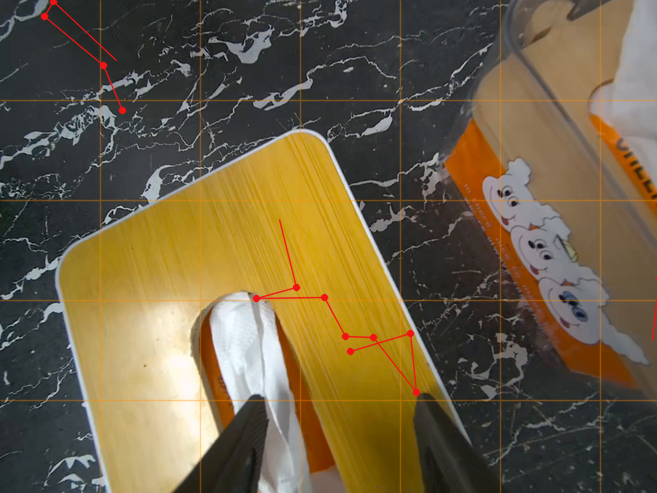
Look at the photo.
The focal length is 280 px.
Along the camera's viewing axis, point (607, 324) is 11.5 centimetres out.
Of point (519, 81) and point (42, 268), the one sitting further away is point (42, 268).
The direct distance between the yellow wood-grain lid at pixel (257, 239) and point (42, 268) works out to 23.5 centimetres.
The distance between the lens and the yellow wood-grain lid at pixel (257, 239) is 11.6 centimetres.
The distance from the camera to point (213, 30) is 25.1 centimetres.
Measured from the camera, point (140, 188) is 23.5 centimetres away.
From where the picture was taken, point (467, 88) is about 21.6 centimetres away.
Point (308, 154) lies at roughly 11.9 centimetres from the camera.
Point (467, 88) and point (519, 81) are 10.3 centimetres apart.
